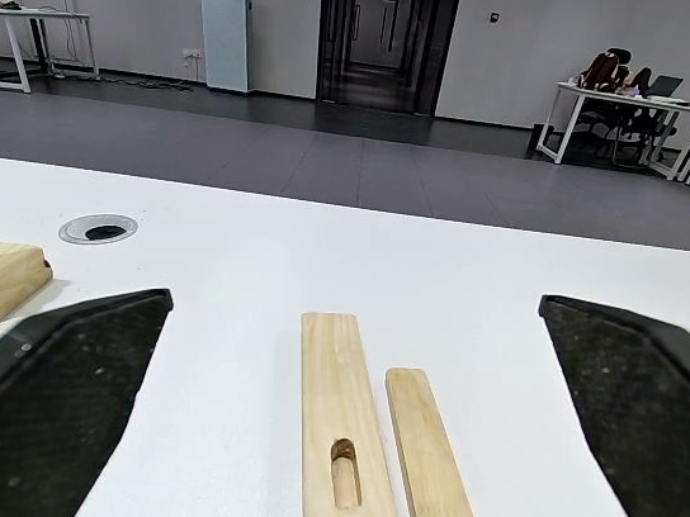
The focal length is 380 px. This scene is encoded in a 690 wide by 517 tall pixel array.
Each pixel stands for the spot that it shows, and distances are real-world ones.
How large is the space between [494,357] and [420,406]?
3.41 inches

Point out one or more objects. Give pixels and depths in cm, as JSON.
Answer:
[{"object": "thinner crossbar", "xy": [431, 454], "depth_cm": 17.4}, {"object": "slotted leg", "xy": [341, 428], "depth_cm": 17.1}]

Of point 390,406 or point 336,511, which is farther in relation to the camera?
point 390,406

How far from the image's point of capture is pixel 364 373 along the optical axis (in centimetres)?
20.2

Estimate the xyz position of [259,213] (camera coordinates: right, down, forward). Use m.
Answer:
(-0.091, -0.048, 0.416)

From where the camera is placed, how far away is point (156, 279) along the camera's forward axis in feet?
0.956

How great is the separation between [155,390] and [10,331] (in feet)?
0.515

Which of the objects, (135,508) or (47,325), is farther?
(135,508)

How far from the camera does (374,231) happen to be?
0.415 meters

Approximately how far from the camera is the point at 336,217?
1.420ft

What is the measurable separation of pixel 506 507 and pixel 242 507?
0.379 ft

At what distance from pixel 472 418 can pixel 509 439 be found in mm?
20

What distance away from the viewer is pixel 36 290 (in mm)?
261

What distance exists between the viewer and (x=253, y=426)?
19.0cm

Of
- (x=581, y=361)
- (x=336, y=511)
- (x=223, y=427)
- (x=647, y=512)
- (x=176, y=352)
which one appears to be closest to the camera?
(x=647, y=512)

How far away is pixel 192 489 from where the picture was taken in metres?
0.161

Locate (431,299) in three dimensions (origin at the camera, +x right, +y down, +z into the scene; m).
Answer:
(0.071, 0.034, 0.311)

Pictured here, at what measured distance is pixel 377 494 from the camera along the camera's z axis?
147 millimetres
